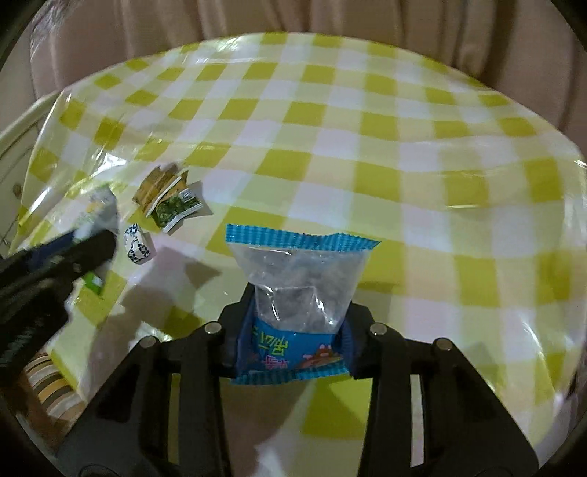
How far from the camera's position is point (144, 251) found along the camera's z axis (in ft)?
0.548

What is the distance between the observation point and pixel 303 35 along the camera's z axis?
0.341 metres

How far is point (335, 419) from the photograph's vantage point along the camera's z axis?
0.325 ft

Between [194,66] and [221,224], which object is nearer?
[221,224]

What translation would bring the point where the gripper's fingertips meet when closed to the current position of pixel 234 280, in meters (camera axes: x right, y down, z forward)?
(-0.047, 0.001, 0.033)

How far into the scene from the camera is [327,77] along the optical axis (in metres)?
0.329

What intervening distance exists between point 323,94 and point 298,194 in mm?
209

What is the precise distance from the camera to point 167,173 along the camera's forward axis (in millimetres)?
200

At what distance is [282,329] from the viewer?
0.086 meters

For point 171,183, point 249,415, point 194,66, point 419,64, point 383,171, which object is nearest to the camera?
point 249,415

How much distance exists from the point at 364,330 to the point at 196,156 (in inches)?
11.57

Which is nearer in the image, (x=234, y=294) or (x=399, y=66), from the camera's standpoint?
(x=234, y=294)

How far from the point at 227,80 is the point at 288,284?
0.425 metres

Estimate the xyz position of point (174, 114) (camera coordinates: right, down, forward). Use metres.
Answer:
(-0.223, -0.214, 0.332)

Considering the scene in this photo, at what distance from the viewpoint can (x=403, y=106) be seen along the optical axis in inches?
11.61

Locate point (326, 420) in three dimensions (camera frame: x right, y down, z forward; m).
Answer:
(0.018, 0.113, 0.099)

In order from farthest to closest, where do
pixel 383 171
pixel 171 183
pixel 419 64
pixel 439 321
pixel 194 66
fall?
1. pixel 194 66
2. pixel 419 64
3. pixel 383 171
4. pixel 171 183
5. pixel 439 321

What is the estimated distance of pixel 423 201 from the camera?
8.75 inches

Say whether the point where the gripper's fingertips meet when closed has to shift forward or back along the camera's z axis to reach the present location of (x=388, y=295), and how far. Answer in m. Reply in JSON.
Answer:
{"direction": "forward", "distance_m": 0.027}

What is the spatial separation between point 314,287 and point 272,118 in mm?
293

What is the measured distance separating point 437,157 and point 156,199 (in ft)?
1.068

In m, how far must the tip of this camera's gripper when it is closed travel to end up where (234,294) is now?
0.053

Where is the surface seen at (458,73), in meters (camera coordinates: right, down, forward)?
(0.333, -0.323, 0.288)

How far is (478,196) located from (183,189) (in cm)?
31.2

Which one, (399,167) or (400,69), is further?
(400,69)

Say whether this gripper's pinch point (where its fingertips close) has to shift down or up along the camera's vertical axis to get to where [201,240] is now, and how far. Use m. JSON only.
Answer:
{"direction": "up", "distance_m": 0.028}

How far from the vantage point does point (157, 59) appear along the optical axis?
1.222 ft
